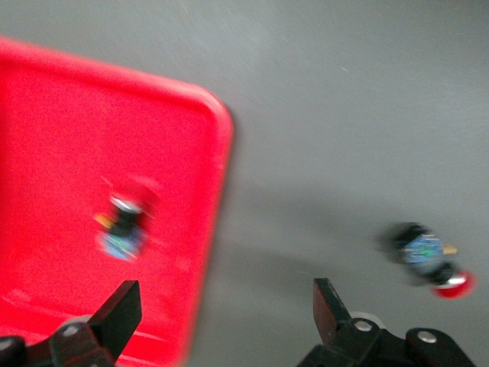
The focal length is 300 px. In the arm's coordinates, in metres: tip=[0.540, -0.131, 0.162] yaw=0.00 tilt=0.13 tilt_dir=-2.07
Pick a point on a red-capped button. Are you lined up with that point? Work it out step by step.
Red-capped button: pixel (123, 225)
Spot straight below the gripper: (246, 212)
Offset right in the image ≈ -0.129 m
Offset up in the image ≈ -0.005 m
Image right, in the arm's axes = (cos(yaw), sin(yaw)) = (cos(0.00), sin(0.00)) = (1.000, 0.000)
Image up, in the arm's axes = (-sin(yaw), cos(yaw)) = (0.000, 1.000)
Move = offset right × image right + offset up × image up = -0.129 × (1.000, 0.000) + (-0.005) × (0.000, 1.000) = (-0.129, -0.005) m
Target = tip + move = (0.540, -0.131) + (-0.129, -0.005) = (0.411, -0.136) m
Length of the move = √((-0.129)² + (-0.005)²) = 0.129 m
Lined up (within 0.02 m)? 0.129 ≥ 0.02, so no
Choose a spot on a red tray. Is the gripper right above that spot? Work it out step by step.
Red tray: pixel (62, 123)
Spot straight below the gripper: (246, 212)
Offset right in the image ≈ -0.196 m
Offset up in the image ≈ 0.102 m
Image right, in the arm's axes = (cos(yaw), sin(yaw)) = (cos(0.00), sin(0.00)) = (1.000, 0.000)
Image up, in the arm's axes = (-sin(yaw), cos(yaw)) = (0.000, 1.000)
Move = offset right × image right + offset up × image up = -0.196 × (1.000, 0.000) + 0.102 × (0.000, 1.000) = (-0.196, 0.102) m
Target = tip + move = (0.540, -0.131) + (-0.196, 0.102) = (0.344, -0.029) m
Length of the move = √((-0.196)² + 0.102²) = 0.221 m
Lined up (within 0.02 m)? 0.221 ≥ 0.02, so no
